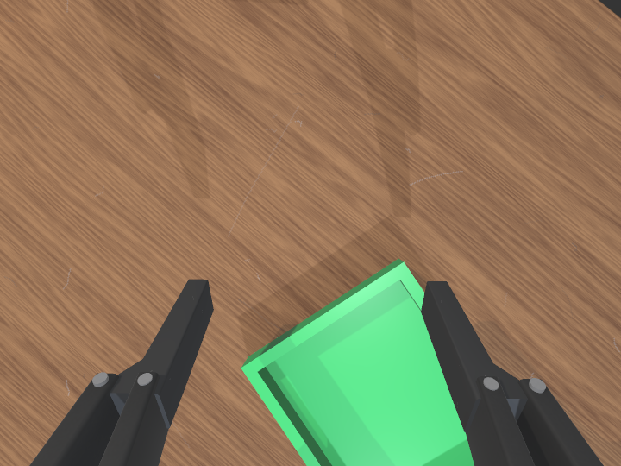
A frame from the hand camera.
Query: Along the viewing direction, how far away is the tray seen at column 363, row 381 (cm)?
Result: 20.7 cm
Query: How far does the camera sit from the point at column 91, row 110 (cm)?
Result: 21.6 cm
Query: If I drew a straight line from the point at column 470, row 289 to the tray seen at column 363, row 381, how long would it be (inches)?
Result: 3.2 in
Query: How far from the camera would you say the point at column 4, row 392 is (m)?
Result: 0.229 m
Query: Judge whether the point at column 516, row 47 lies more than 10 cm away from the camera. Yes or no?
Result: yes
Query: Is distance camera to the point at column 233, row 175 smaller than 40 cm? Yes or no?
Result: yes
